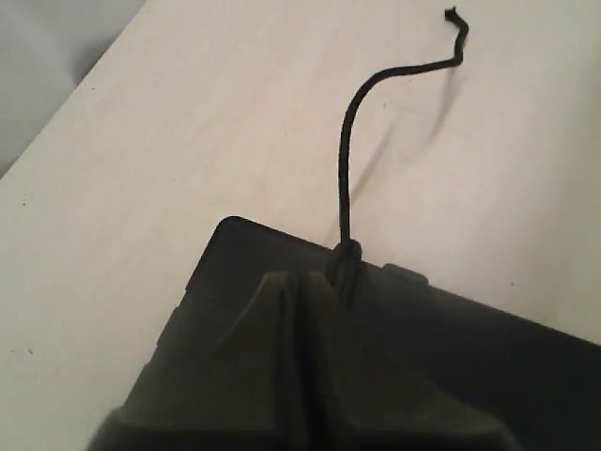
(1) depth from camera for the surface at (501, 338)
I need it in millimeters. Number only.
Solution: 277
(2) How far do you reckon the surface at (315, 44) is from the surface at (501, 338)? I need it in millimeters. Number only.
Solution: 340
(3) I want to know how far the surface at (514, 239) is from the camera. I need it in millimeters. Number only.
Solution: 362
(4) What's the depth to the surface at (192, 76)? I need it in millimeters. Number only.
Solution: 494
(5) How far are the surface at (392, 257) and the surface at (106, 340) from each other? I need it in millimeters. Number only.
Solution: 239
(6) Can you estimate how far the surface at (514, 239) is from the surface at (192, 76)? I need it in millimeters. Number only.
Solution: 351
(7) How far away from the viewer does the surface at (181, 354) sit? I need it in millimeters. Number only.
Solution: 296
